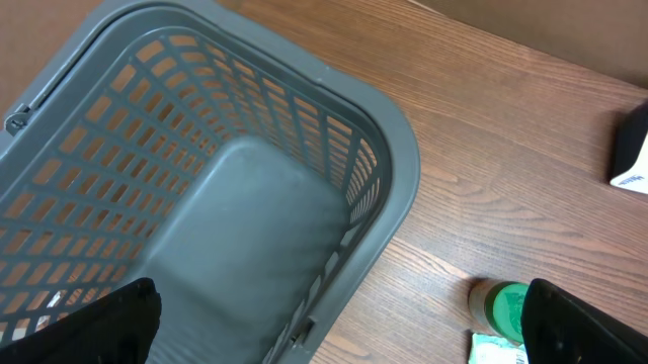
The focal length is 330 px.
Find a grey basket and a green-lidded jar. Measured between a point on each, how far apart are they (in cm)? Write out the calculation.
Grey basket: pixel (210, 165), depth ~ 50.4 cm
Green-lidded jar: pixel (496, 299), depth ~ 37.6 cm
Offset in the image plane ~ 40.7 cm
Depth offset = 50.4 - 37.6 = 12.8 cm
Straight-line distance = sqrt(offset in the image plane**2 + depth offset**2) = sqrt(40.7**2 + 12.8**2) = 42.7 cm
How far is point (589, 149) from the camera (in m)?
0.490
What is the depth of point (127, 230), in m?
0.427
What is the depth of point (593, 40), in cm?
47.9
